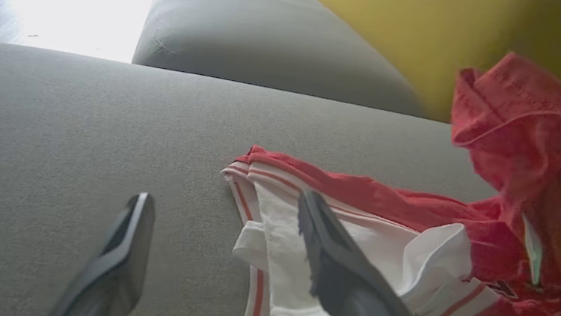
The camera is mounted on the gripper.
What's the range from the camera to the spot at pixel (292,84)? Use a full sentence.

The spot at pixel (292,84) has a depth from the camera of 66.7 cm.

